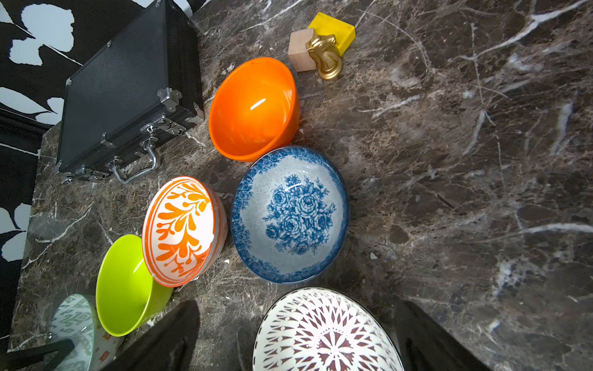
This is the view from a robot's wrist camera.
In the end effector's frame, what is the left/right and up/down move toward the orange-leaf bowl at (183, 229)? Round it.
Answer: left by 0.15 meters, then down by 0.08 meters
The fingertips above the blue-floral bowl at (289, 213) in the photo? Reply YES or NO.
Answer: NO
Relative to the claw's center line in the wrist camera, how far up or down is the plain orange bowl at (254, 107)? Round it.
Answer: up by 0.06 meters
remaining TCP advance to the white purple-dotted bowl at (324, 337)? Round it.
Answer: 0.05 meters
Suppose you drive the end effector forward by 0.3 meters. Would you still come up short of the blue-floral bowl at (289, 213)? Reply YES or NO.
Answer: NO
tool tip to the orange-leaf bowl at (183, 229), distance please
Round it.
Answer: 0.24 meters
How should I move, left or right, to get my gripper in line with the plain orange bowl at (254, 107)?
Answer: left
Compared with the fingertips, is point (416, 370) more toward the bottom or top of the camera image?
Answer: bottom
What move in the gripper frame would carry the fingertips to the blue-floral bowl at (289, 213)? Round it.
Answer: left by 0.01 meters, then down by 0.04 meters, then forward by 0.14 meters
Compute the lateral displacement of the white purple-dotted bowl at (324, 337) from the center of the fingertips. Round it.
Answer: right by 0.03 meters
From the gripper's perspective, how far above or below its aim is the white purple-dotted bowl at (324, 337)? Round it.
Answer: down by 0.11 meters
